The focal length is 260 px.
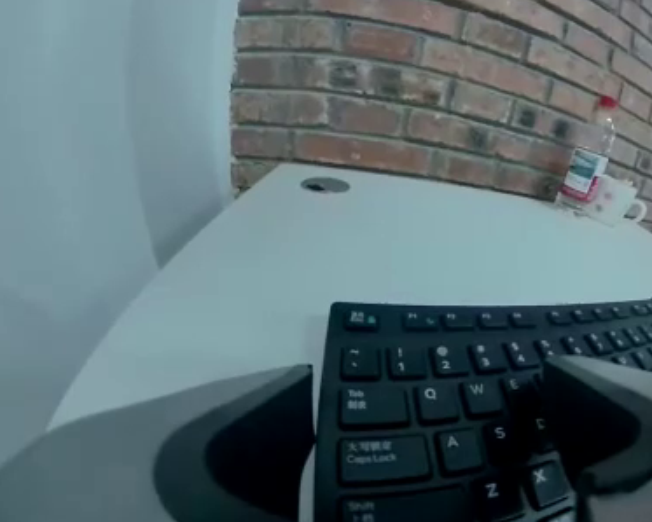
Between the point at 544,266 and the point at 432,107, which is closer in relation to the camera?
the point at 544,266

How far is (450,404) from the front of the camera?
89 millimetres

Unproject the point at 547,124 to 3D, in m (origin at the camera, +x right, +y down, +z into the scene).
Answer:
(0.371, -0.245, 0.314)

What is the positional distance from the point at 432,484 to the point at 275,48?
49.8 cm

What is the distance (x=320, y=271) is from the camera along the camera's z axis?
7.89 inches

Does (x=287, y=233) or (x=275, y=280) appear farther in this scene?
(x=287, y=233)

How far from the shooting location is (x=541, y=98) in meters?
0.295

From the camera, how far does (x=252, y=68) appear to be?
0.371 meters

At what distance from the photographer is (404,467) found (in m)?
0.074

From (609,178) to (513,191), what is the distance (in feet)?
0.633

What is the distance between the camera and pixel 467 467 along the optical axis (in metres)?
0.069

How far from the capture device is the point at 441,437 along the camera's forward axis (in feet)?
0.259

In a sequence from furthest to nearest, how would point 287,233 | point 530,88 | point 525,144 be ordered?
point 525,144
point 530,88
point 287,233

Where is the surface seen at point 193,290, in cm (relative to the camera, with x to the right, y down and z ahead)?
(-8.8, 2.0, 18.1)

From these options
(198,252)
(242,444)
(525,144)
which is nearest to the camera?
(242,444)

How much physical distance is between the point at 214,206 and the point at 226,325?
34.6 centimetres

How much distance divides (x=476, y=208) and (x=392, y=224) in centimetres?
14.9

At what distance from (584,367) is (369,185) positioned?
34.5cm

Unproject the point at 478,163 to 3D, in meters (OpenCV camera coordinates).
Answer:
(0.253, -0.172, 0.382)

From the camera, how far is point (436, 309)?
11.9 cm

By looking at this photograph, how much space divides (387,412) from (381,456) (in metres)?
0.016

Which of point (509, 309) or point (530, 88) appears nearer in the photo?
point (509, 309)

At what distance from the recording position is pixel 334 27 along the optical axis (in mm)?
318
